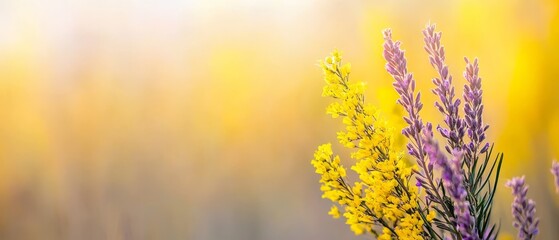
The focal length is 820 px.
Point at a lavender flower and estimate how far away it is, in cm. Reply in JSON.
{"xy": [444, 91], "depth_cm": 44.9}
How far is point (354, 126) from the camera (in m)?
0.468
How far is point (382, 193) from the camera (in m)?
0.455
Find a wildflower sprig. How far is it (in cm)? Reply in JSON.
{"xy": [415, 133], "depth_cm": 45.3}
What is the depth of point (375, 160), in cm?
46.4
